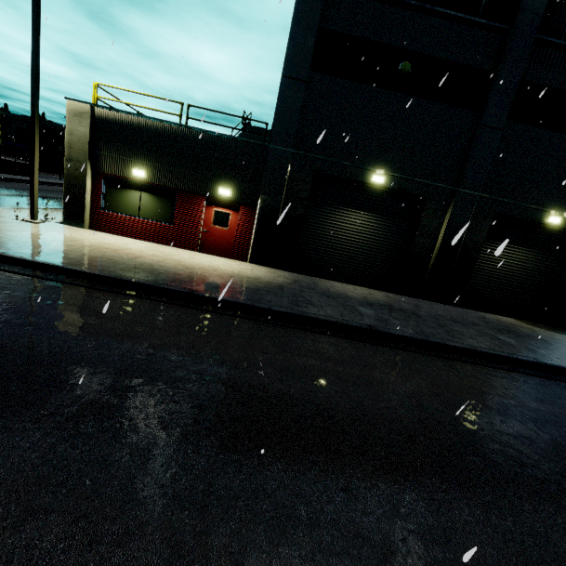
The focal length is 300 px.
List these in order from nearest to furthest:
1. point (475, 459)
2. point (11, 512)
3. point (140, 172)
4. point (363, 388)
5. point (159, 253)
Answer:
point (11, 512) < point (475, 459) < point (363, 388) < point (159, 253) < point (140, 172)

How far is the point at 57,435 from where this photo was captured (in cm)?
342

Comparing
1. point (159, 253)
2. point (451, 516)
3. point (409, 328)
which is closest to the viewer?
point (451, 516)

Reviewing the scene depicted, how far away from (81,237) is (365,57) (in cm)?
1280

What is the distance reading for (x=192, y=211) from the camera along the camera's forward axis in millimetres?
12784

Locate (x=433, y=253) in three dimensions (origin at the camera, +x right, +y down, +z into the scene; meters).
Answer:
(6.72, -1.33, 13.13)

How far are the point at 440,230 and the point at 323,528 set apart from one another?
12737mm

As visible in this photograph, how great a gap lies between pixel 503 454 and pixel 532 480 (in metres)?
0.45

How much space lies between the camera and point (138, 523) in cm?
273

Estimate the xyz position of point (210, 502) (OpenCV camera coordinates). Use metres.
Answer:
(-0.73, 2.21, 3.04)

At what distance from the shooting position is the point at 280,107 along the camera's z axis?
1155cm

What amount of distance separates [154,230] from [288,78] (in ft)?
27.0

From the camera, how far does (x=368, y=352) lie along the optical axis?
7309 mm

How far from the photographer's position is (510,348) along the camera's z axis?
9205 millimetres

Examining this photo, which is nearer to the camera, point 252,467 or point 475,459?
point 252,467

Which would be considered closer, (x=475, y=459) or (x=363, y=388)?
(x=475, y=459)

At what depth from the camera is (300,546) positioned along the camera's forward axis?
9.22 feet

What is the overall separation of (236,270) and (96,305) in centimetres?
528

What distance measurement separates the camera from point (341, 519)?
3135 millimetres

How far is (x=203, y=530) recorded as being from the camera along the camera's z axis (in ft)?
9.12

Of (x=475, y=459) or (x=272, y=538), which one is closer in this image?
(x=272, y=538)

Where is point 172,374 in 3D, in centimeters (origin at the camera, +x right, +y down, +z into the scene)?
(-180, 149, 491)

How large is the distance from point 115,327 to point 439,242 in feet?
41.2
